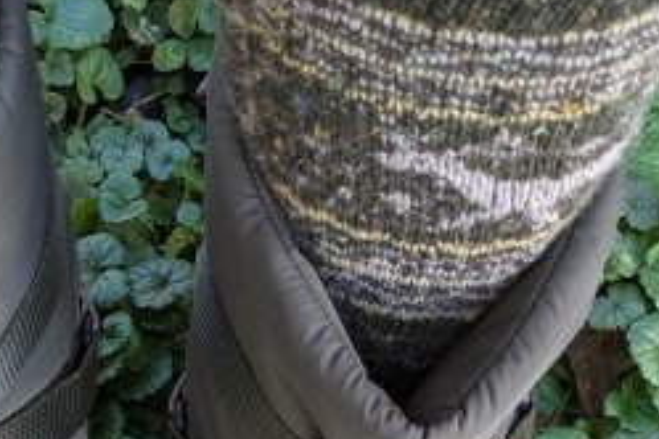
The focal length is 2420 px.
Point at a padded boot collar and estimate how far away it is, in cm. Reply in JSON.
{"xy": [329, 358], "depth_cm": 60.0}
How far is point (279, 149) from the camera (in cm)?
59.0
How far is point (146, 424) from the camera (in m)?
0.838
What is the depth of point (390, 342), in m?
0.633
